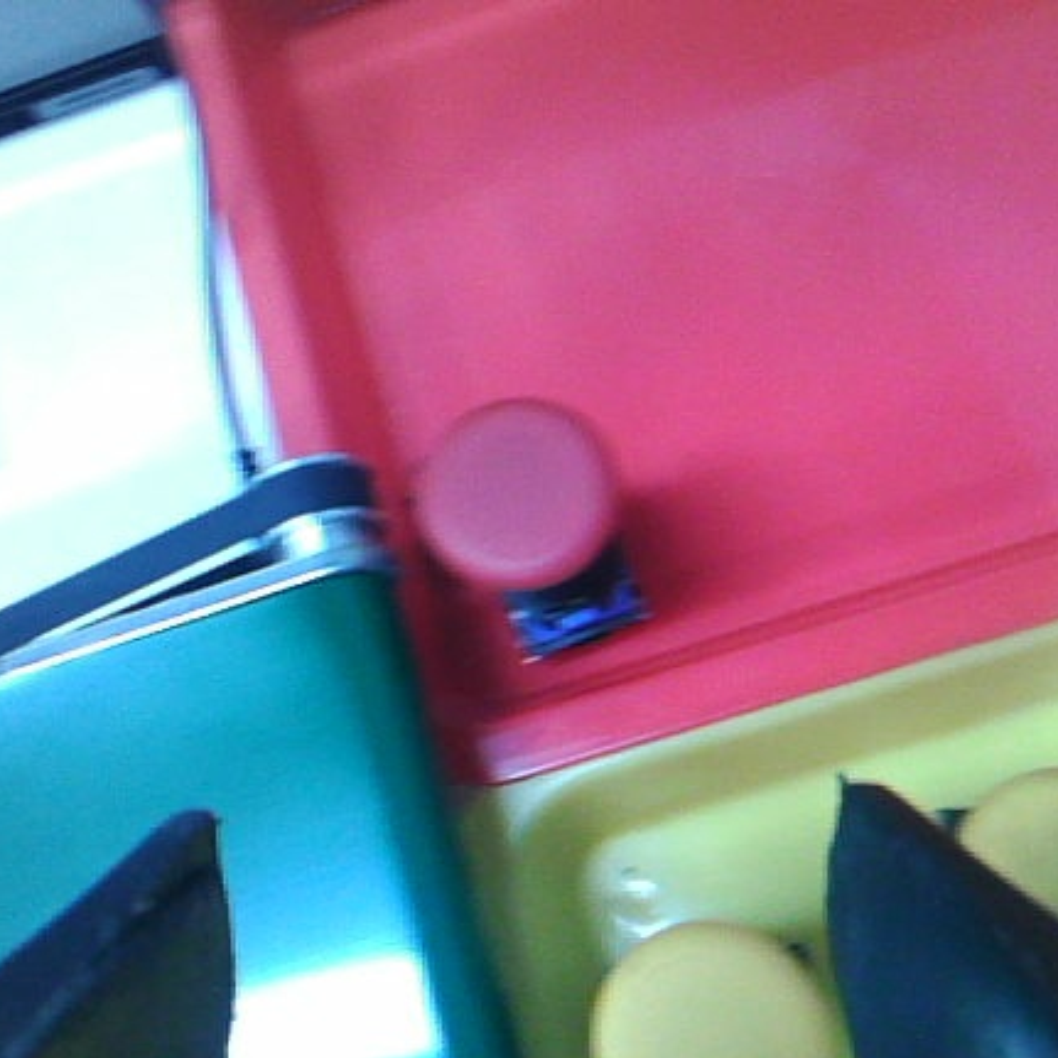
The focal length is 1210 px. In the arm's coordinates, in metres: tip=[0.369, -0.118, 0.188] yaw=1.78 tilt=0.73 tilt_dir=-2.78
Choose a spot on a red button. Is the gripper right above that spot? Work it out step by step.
Red button: pixel (514, 492)
Spot straight below the gripper: (622, 945)
Error right in the image ≈ -0.016 m
Error up in the image ≈ 0.080 m
Image right, in the arm's axes = (cos(yaw), sin(yaw)) = (cos(1.78), sin(1.78)) = (-0.208, 0.978)
Image up, in the arm's axes = (-sin(yaw), cos(yaw)) = (-0.978, -0.208)
Move = error right × image right + error up × image up = -0.016 × (-0.208, 0.978) + 0.080 × (-0.978, -0.208) = (-0.075, -0.032) m
Target = tip + move = (0.369, -0.118) + (-0.075, -0.032) = (0.294, -0.150) m
Length of the move = √((-0.075)² + (-0.032)²) = 0.082 m
Lined up (within 0.02 m)? 0.082 ≥ 0.02, so no
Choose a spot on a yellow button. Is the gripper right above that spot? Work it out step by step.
Yellow button: pixel (715, 1044)
Spot straight below the gripper: (622, 945)
Error right in the image ≈ 0.014 m
Error up in the image ≈ -0.015 m
Image right, in the arm's axes = (cos(yaw), sin(yaw)) = (cos(1.78), sin(1.78)) = (-0.208, 0.978)
Image up, in the arm's axes = (-sin(yaw), cos(yaw)) = (-0.978, -0.208)
Move = error right × image right + error up × image up = 0.014 × (-0.208, 0.978) + (-0.015) × (-0.978, -0.208) = (0.012, 0.017) m
Target = tip + move = (0.369, -0.118) + (0.012, 0.017) = (0.381, -0.101) m
Length of the move = √(0.012² + 0.017²) = 0.021 m
Lined up (within 0.02 m)? 0.021 ≥ 0.02, so no
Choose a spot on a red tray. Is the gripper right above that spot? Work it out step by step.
Red tray: pixel (919, 295)
Spot straight below the gripper: (622, 945)
Error right in the image ≈ 0.077 m
Error up in the image ≈ 0.157 m
Image right, in the arm's axes = (cos(yaw), sin(yaw)) = (cos(1.78), sin(1.78)) = (-0.208, 0.978)
Image up, in the arm's axes = (-sin(yaw), cos(yaw)) = (-0.978, -0.208)
Move = error right × image right + error up × image up = 0.077 × (-0.208, 0.978) + 0.157 × (-0.978, -0.208) = (-0.170, 0.043) m
Target = tip + move = (0.369, -0.118) + (-0.170, 0.043) = (0.199, -0.075) m
Length of the move = √((-0.170)² + 0.043²) = 0.175 m
Lined up (within 0.02 m)? 0.175 ≥ 0.02, so no
